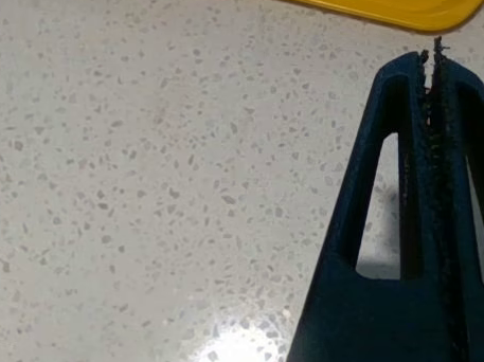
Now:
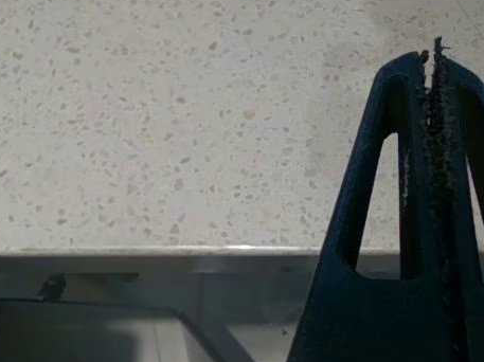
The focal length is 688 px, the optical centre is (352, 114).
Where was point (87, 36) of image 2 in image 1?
[244, 185]
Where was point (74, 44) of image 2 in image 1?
[230, 192]
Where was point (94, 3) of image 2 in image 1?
[256, 148]
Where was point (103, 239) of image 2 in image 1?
out of view
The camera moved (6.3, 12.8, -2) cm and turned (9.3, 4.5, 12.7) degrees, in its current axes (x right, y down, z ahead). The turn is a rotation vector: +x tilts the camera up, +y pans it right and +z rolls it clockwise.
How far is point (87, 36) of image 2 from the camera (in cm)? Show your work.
In image 1: (244, 185)
Lens distortion: small
With the camera's turn undone = (244, 185) rotated by (-9.3, -4.5, -12.7) degrees = (216, 332)
Disparity in y = 332 - 36 = 296 px
Pixels from centre = 332 - 114 = 218 px
Depth = (focal length * move down - pixels from centre * move ahead) / disparity = (688 * 12.8 - 218 * (-2)) / 296 = (8806.4 - (-436)) / 296 = 9242.4 / 296 = 31.2 cm
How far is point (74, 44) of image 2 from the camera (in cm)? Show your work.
In image 1: (230, 192)
Lens distortion: small
With the camera's turn undone = (230, 192) rotated by (-9.3, -4.5, -12.7) degrees = (202, 343)
Disparity in y = 343 - 44 = 299 px
Pixels from centre = 343 - 114 = 229 px
Depth = (focal length * move down - pixels from centre * move ahead) / disparity = (688 * 12.8 - 229 * (-2)) / 299 = (8806.4 - (-458)) / 299 = 9264.4 / 299 = 31.0 cm
